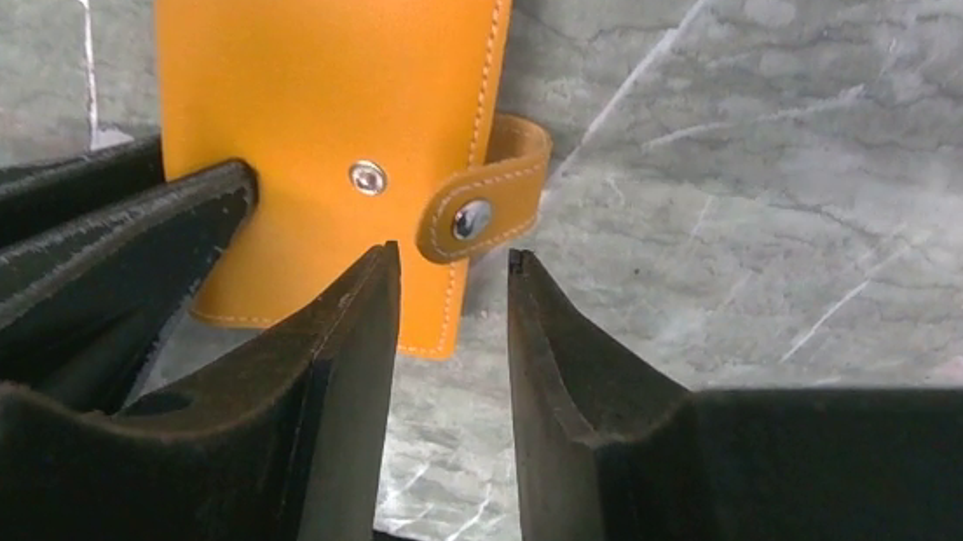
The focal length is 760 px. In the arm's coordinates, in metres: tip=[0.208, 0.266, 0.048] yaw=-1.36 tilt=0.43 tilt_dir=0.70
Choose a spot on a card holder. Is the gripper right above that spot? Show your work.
Card holder: pixel (332, 7)
Where the gripper would land: (449, 258)
Error right in the picture ≈ -0.029 m
Error up in the picture ≈ 0.043 m
Picture right, in the arm's axes = (cos(yaw), sin(yaw)) = (cos(-1.36), sin(-1.36)) = (0.209, -0.978)
Picture up, in the arm's axes = (-sin(yaw), cos(yaw)) = (0.978, 0.209)
Move = error right × picture right + error up × picture up = -0.029 × (0.209, -0.978) + 0.043 × (0.978, 0.209) = (0.036, 0.037) m
New position = tip + move = (0.208, 0.266) + (0.036, 0.037) = (0.244, 0.303) m
Length of the move = √(0.036² + 0.037²) = 0.052 m
Lined up (within 0.02 m)? 0.052 ≥ 0.02, so no
